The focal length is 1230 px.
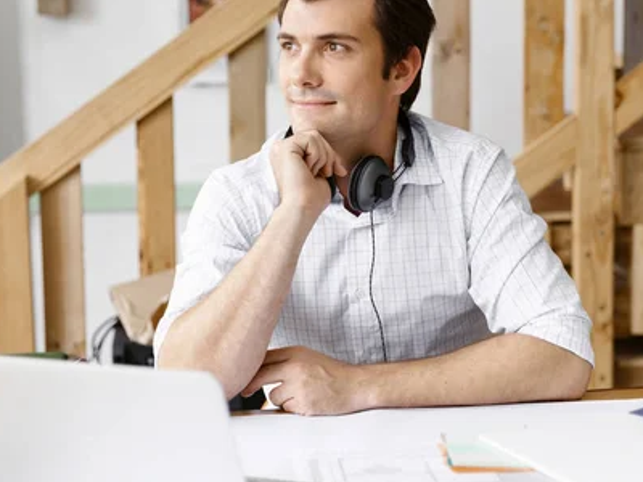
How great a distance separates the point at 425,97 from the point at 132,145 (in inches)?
42.7

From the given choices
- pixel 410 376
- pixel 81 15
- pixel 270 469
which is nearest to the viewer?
pixel 270 469

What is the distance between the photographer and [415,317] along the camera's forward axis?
1998 millimetres

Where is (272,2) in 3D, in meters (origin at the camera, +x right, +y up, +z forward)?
(-0.11, 0.53, 2.76)

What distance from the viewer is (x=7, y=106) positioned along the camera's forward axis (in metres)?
4.39

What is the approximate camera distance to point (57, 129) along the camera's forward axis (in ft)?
9.15

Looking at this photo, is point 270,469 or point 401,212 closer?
point 270,469

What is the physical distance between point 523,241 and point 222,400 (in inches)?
39.3

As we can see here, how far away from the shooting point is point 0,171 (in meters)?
2.81

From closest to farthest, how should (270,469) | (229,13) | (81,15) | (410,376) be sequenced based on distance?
(270,469), (410,376), (229,13), (81,15)

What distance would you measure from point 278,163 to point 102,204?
2718mm

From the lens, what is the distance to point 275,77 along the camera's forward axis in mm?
4457

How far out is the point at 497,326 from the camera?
190 cm

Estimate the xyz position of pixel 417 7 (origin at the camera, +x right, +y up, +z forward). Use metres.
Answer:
(0.16, 0.39, 2.04)

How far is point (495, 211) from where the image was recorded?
197 centimetres

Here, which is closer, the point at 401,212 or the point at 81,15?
the point at 401,212

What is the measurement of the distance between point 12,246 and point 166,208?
1.19 ft

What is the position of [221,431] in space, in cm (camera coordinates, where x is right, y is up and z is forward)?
(-9, -16, 105)

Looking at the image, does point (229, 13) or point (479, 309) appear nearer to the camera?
point (479, 309)

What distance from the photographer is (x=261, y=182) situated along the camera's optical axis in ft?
6.37

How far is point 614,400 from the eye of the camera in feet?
5.28

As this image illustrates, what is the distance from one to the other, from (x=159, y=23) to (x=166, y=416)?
351cm

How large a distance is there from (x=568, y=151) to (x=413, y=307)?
1.06 m
